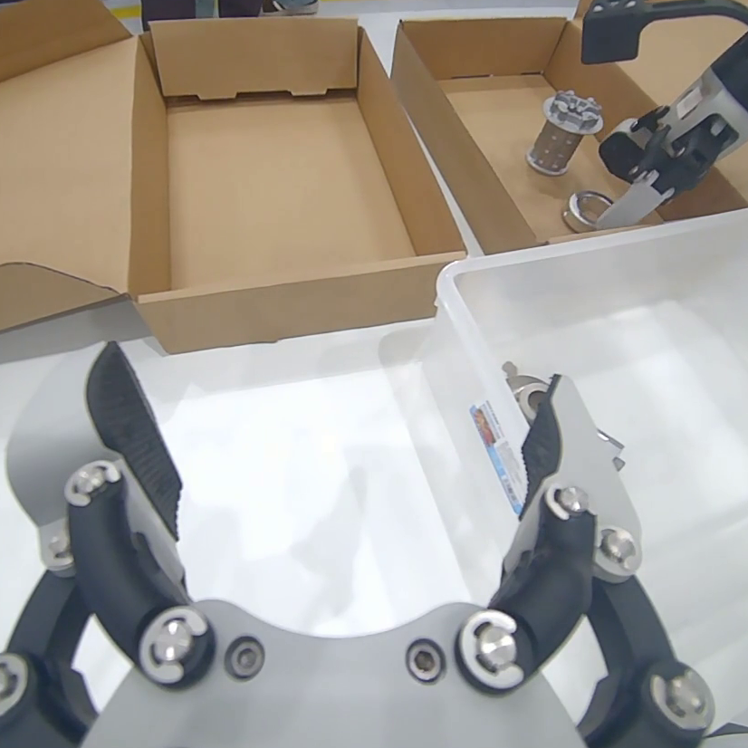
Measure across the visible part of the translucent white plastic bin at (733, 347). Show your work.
True span: about 26.0 cm
Edges: (639, 231), (719, 650)
Span in the image = sqrt((719 - 639)^2 + (650 - 231)^2) = 427 px
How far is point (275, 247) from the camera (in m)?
0.36
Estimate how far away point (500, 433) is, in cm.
22.1
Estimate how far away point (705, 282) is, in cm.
33.7
